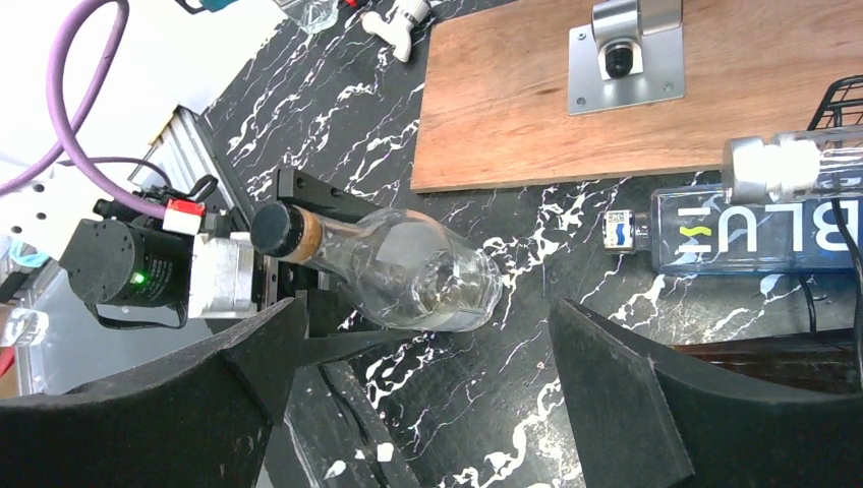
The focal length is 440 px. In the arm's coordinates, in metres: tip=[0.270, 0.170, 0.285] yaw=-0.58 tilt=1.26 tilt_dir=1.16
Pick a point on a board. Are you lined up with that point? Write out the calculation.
Board: pixel (768, 48)
Spot straight below the gripper: (570, 364)
Error right in the picture ≈ 0.192 m
Error up in the picture ≈ 0.240 m
Picture right, in the arm's axes = (cos(yaw), sin(yaw)) = (cos(-0.58), sin(-0.58)) = (0.836, -0.548)
Picture up, in the arm's axes = (-sin(yaw), cos(yaw)) = (0.548, 0.836)
Move = error right * picture right + error up * picture up = 0.192 * (0.836, -0.548) + 0.240 * (0.548, 0.836) = (0.292, 0.095) m
New position = tip + move = (0.270, 0.170) + (0.292, 0.095) = (0.562, 0.265) m
Length of the move = sqrt(0.292^2 + 0.095^2) = 0.307 m
Lined up (within 0.02 m)? 0.307 >= 0.02, so no
